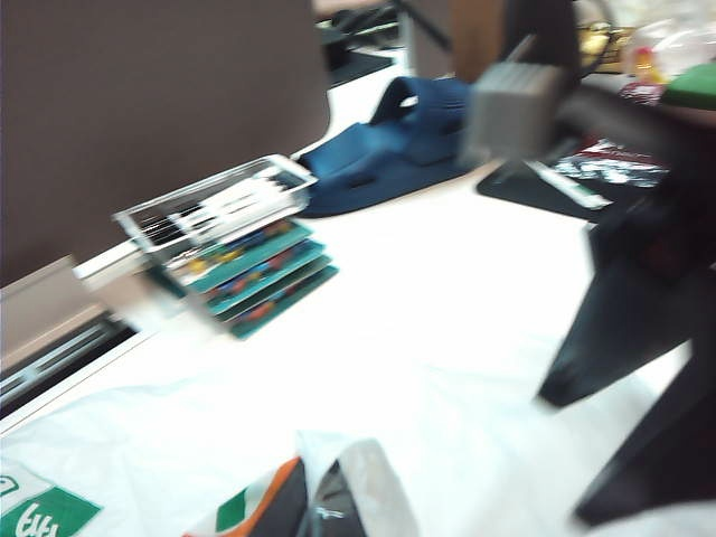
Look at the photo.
How far into the scene is the point at x=168, y=488, counting from the camera? -> 13.3 in
What's the z-distance of the point at x=129, y=339 from the camera? -> 18.5 in
dist the point at x=492, y=71 to the point at x=129, y=339? -> 16.8 in
Estimate depth: the point at x=492, y=71. -> 6.1 in
What depth would a depth sensor at the camera report for the point at x=50, y=276? -> 19.2 in
What distance separates the point at x=348, y=278 from the camera? -> 19.9 in
Can you tell how far the point at x=138, y=28 is from the camera? -> 20.0 in
